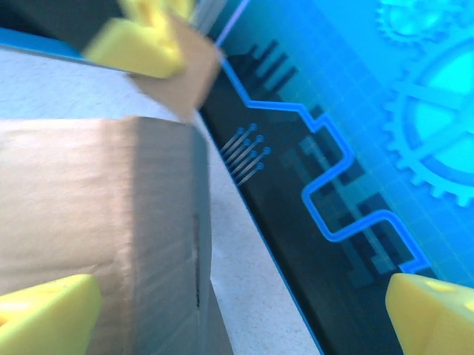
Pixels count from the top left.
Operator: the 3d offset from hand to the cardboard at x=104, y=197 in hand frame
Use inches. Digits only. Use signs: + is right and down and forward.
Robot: -2.0, -0.7, +1.0
